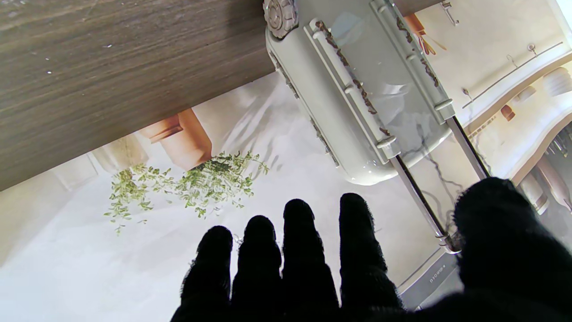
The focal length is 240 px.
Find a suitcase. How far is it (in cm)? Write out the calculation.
Position in the image: (350, 61)
Edges: (324, 147), (438, 80)
Span in pixels = √((438 - 324)² + (147 - 80)²) = 132 px
True span ≈ 17.4 cm
Depth = focal length · true span / span in pixels = 240 · 17.4 / 132 = 31.6 cm
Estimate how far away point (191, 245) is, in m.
0.452
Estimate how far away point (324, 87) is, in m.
0.297
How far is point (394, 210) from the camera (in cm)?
57.8
